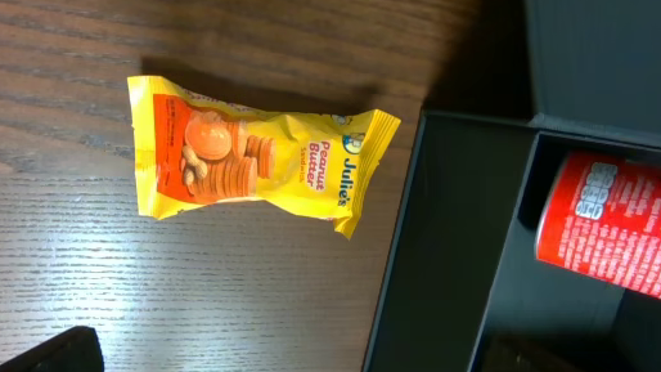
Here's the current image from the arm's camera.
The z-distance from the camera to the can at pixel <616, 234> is 20.5 cm.
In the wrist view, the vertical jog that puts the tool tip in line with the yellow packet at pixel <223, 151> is 1.2 cm up.
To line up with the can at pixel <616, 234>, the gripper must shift right.
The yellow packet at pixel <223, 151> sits 18.4 cm from the camera.
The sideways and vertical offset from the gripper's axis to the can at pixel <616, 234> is 16.3 cm right and 3.3 cm down.
